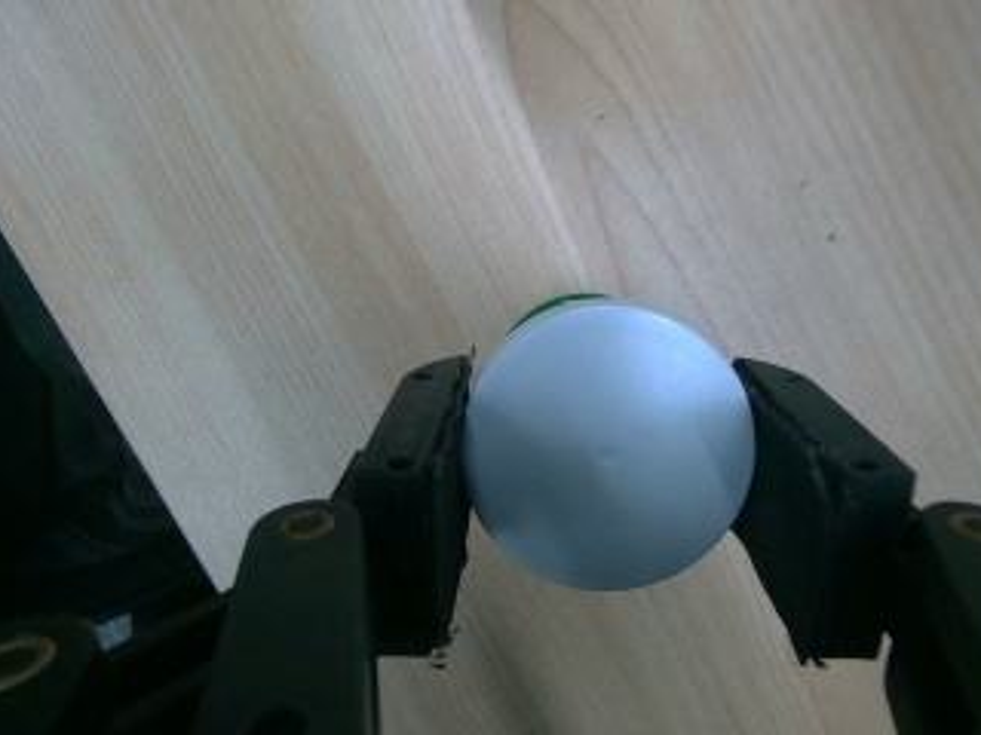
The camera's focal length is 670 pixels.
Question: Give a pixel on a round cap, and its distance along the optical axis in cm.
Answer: [605, 445], 8.0 cm

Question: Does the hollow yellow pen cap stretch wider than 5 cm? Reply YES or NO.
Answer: This photo doesn't show any hollow yellow pen cap.

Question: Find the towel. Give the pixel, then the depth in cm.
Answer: I can't see the towel here.

